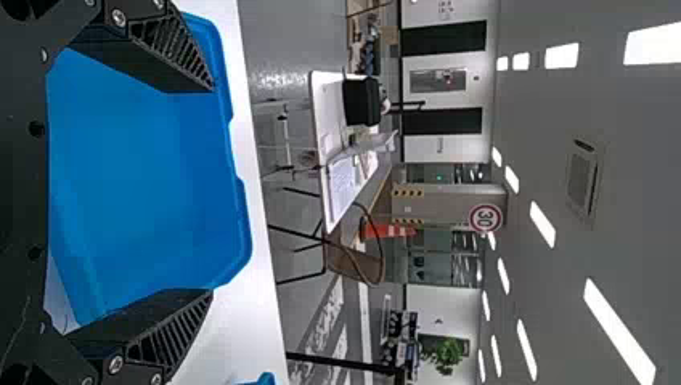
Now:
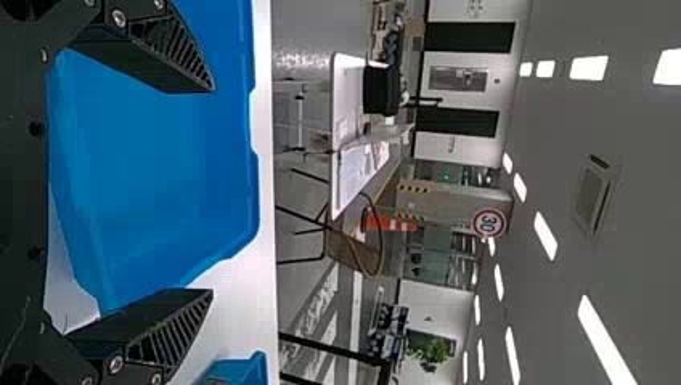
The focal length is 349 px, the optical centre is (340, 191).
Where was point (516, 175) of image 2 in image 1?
[506, 168]
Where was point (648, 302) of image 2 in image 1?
[650, 278]
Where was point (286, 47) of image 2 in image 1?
[265, 69]
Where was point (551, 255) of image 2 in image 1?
[551, 243]
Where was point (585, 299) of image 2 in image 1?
[589, 281]
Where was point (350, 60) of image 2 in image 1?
[328, 76]
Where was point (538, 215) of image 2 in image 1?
[533, 204]
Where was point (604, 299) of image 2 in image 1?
[607, 280]
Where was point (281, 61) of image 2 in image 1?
[262, 84]
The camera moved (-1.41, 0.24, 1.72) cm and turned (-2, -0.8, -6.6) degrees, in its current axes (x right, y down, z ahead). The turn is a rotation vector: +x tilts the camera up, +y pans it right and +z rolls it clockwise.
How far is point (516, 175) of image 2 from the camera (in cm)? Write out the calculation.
Match in image 1: (506, 168)
Lens distortion: small
Corrected for the turn = (506, 168) rotated by (2, 0.8, 6.6) degrees = (515, 175)
Parallax in x = 515 − 516 = -1 px, too small to triangulate
Estimated depth ≈ 763.9 cm
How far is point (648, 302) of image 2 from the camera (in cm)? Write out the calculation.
Match in image 1: (650, 278)
Lens distortion: small
Corrected for the turn = (650, 278) rotated by (2, 0.8, 6.6) degrees = (644, 301)
Parallax in x = 644 − 648 = -4 px, too small to triangulate
Estimated depth ≈ 266.8 cm
